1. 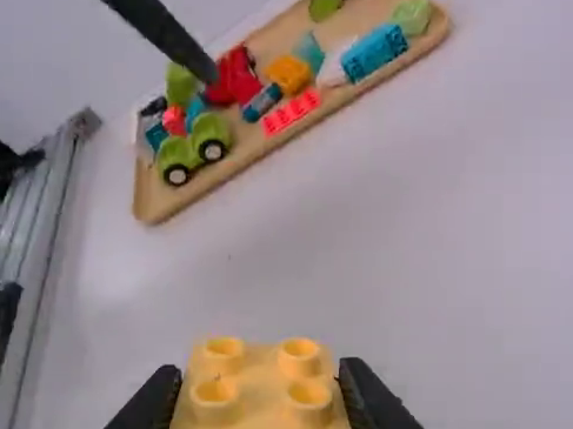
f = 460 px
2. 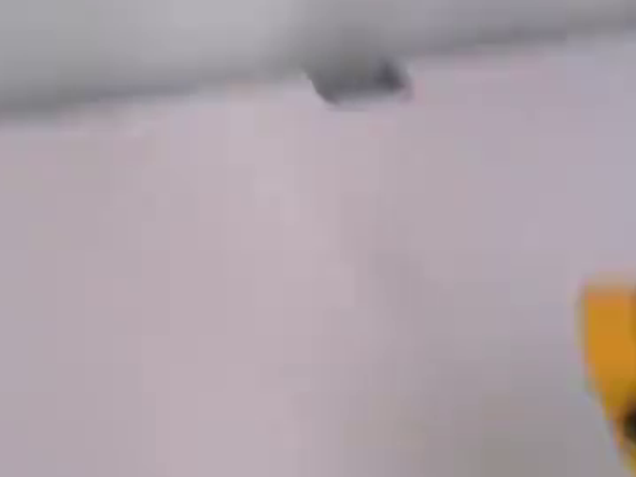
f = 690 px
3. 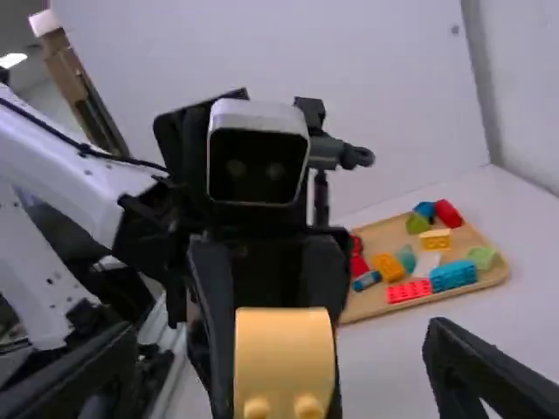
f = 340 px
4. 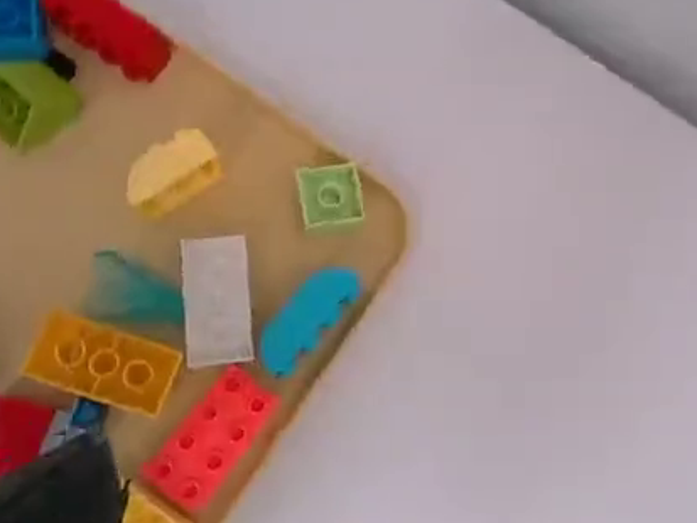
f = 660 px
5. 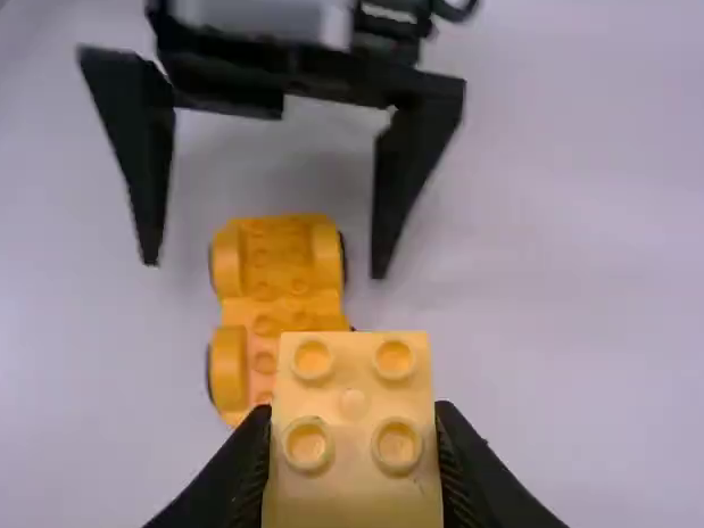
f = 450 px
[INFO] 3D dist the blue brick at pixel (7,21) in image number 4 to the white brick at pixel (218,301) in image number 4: 18 cm
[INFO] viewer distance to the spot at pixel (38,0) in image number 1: 68 cm
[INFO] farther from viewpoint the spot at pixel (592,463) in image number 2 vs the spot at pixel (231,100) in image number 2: The spot at pixel (231,100) in image number 2
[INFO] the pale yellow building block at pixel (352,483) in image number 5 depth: 8 cm
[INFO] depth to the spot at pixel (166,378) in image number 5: 20 cm
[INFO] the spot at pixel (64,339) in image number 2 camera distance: 32 cm
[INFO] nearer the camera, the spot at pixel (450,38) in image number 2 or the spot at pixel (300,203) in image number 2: The spot at pixel (300,203) in image number 2
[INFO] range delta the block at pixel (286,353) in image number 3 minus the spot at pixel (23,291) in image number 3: -25 cm
